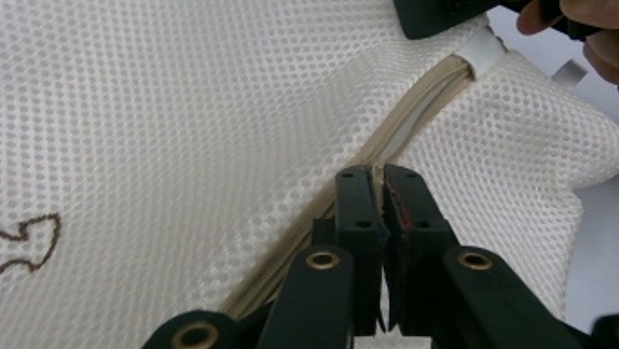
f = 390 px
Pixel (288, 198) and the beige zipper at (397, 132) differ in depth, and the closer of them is pixel (288, 198).
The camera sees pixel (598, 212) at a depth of 24.1 cm.
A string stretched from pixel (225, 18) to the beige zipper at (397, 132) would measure 10.8 cm.
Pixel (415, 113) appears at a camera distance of 16.2 cm.
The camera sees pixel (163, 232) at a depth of 15.1 cm.
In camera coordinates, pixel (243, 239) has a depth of 10.9 cm.
